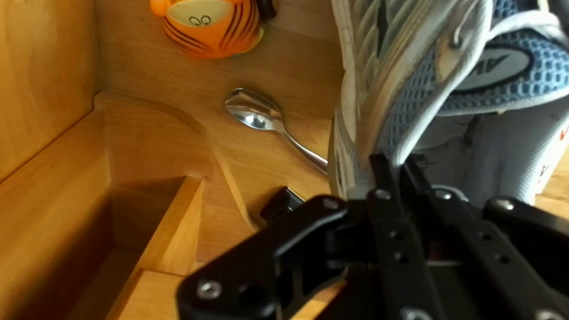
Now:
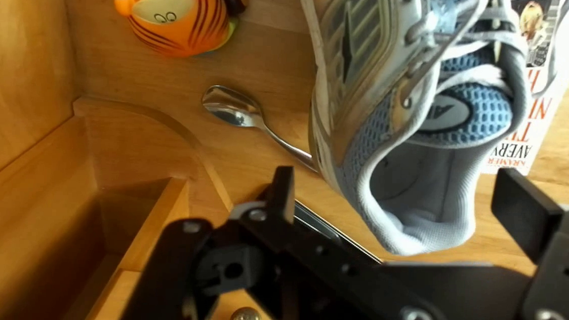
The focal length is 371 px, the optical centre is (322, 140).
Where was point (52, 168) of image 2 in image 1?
[71, 162]
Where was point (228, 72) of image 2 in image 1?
[252, 75]
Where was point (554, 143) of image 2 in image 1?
[567, 162]
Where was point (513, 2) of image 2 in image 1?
hidden
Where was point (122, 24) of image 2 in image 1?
[150, 22]
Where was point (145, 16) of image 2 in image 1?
[179, 18]
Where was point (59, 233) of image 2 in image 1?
[74, 227]
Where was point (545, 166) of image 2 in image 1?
[557, 184]
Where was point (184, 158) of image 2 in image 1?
[201, 157]
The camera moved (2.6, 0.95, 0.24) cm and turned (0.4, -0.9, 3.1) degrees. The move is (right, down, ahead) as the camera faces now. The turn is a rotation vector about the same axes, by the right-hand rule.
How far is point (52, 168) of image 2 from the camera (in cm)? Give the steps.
In image 1: (71, 162)
Lens distortion: small
Corrected for the turn = (71, 162) rotated by (-0.4, 0.9, -3.1) degrees = (81, 178)
Shift in x = 81 - 52 = 29 px
Pixels from centre = 81 - 322 = -241 px
Depth = (focal length * move right - pixels from centre * move ahead) / shift = (371 * 2.6 - (-241) * 0.24) / 29 = (964.6 - (-57.84)) / 29 = 1022.44 / 29 = 35.3 cm
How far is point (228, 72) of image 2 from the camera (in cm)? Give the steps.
In image 1: (252, 75)
Lens distortion: small
Corrected for the turn = (252, 75) rotated by (-0.4, 0.9, -3.1) degrees = (255, 82)
Shift in x = 255 - 228 = 27 px
Pixels from centre = 255 - 322 = -67 px
Depth = (focal length * move right - pixels from centre * move ahead) / shift = (371 * 2.6 - (-67) * 0.24) / 27 = (964.6 - (-16.08)) / 27 = 980.68 / 27 = 36.3 cm
